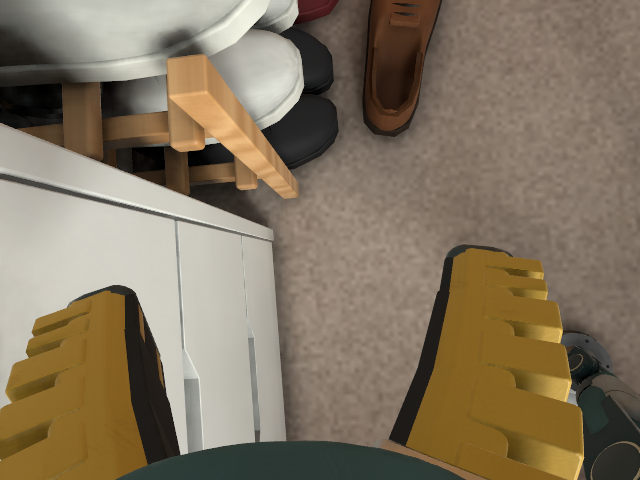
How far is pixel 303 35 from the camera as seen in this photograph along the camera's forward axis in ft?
1.768

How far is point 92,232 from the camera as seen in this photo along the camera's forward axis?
0.177 metres

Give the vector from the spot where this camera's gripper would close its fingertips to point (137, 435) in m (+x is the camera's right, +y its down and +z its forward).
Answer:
(-0.025, 0.011, -0.048)

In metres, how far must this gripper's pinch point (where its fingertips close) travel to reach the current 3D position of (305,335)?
0.464

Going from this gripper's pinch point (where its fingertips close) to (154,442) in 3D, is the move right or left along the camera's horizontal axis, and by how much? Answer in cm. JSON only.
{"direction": "left", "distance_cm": 2.1}

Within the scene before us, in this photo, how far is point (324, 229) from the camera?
571mm

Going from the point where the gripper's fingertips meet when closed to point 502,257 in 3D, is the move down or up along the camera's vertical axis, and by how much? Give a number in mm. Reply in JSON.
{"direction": "up", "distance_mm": 19}

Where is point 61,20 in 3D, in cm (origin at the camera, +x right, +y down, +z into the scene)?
(-14.4, -12.2, 21.6)

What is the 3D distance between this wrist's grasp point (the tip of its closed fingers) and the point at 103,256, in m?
0.118

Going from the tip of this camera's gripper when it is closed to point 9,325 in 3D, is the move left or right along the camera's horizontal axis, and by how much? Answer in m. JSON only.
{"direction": "left", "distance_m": 0.098}

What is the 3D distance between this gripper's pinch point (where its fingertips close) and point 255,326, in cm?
33.5

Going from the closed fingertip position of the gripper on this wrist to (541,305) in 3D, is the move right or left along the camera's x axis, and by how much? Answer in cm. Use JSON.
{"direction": "right", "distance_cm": 5.5}

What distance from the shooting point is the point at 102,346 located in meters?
0.088

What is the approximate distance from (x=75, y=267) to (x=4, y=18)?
0.156 meters

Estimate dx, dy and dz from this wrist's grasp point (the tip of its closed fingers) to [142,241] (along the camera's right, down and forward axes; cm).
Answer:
(-9.3, -2.3, 10.3)

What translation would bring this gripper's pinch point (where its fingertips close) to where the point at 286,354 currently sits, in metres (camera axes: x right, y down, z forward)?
(-0.042, 0.144, 0.450)

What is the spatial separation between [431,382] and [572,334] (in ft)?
1.803

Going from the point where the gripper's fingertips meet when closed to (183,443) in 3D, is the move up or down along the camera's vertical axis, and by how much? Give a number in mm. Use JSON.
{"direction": "down", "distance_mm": 105}

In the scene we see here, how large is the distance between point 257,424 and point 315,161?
0.360 m

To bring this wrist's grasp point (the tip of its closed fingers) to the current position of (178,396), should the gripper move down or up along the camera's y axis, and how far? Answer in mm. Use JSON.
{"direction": "down", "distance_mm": 75}
